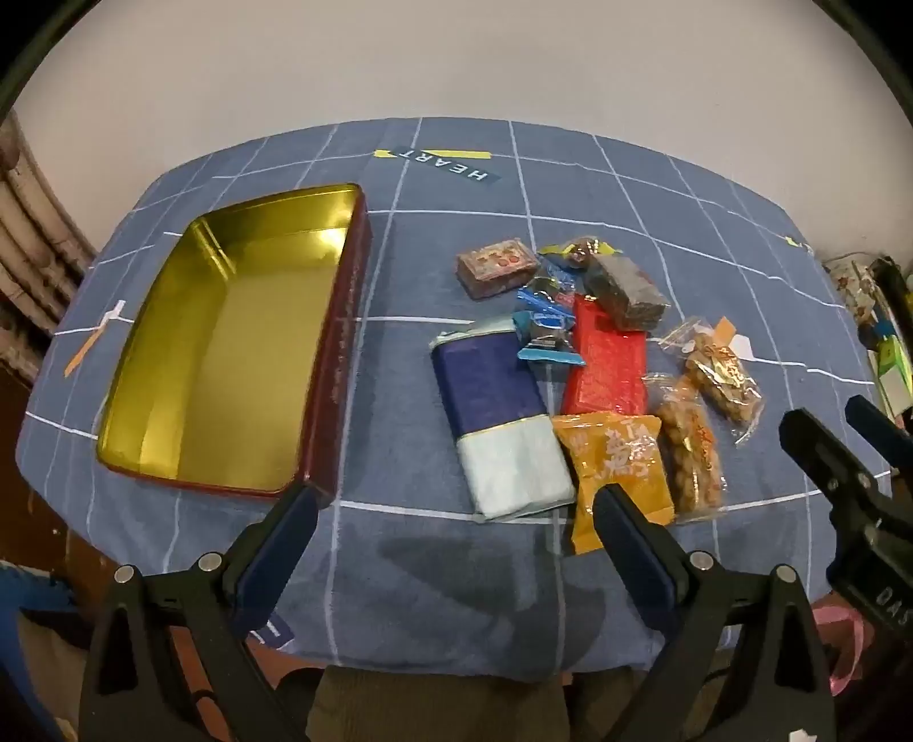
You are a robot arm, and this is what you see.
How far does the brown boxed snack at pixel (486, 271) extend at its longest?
57 millimetres
